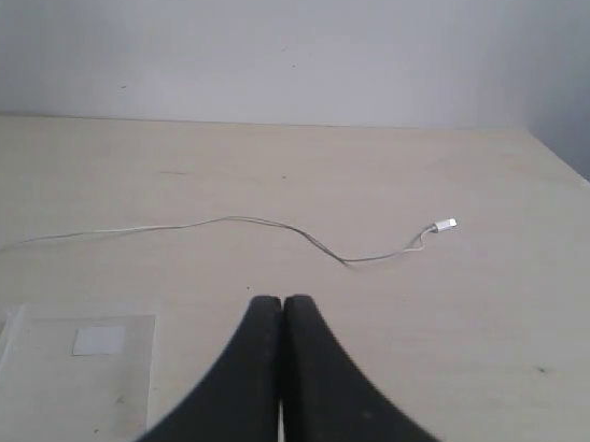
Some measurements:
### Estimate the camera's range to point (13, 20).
60.6cm.

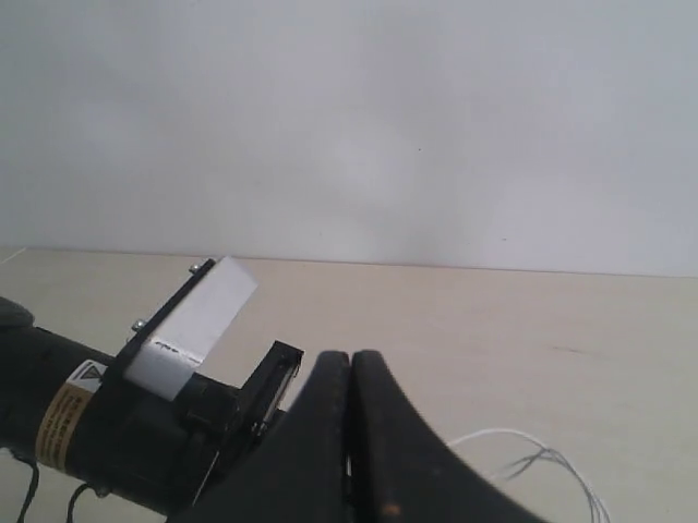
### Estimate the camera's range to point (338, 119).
67.0cm.

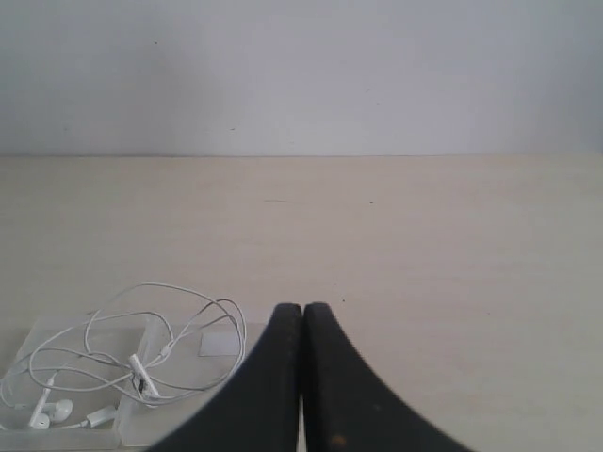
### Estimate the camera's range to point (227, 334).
39.1cm.

